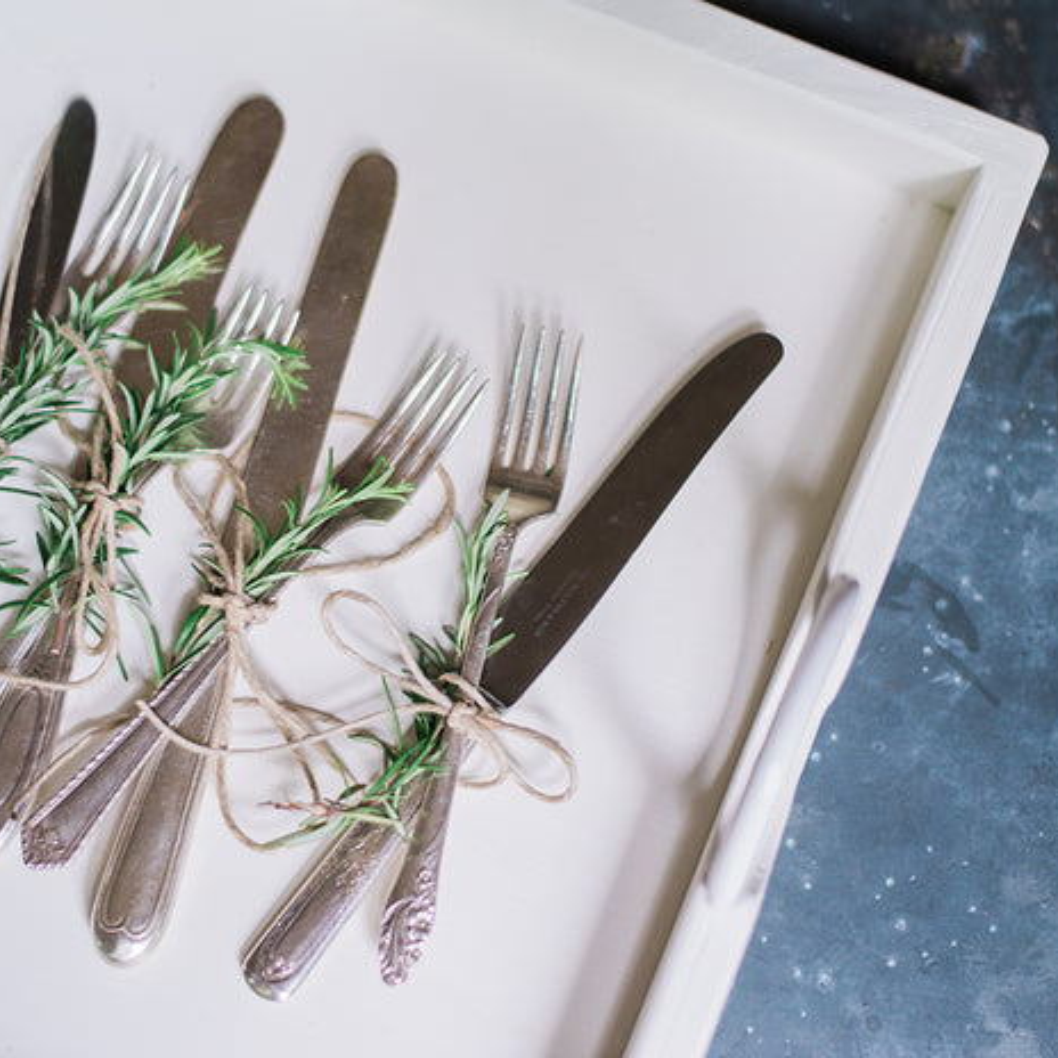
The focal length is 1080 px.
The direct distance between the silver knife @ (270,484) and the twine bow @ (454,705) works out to 8.1 cm.
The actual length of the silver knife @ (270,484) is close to 23.8 cm.
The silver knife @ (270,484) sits 30.4 cm from the camera.
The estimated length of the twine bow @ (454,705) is 8.5 cm.
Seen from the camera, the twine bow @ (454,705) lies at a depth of 29.1 cm.
